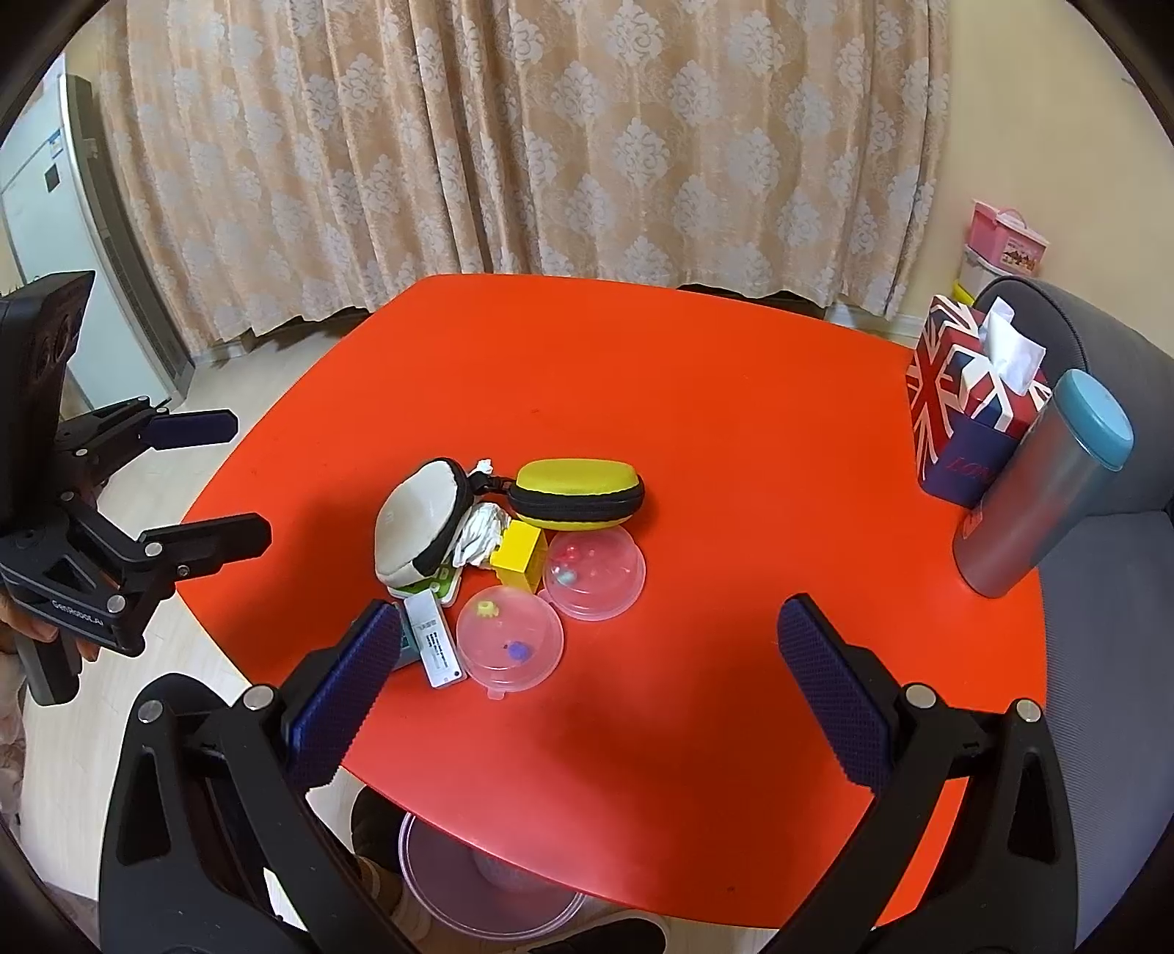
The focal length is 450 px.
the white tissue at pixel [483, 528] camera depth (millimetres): 256
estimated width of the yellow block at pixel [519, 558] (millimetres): 27
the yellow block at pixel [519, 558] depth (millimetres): 242
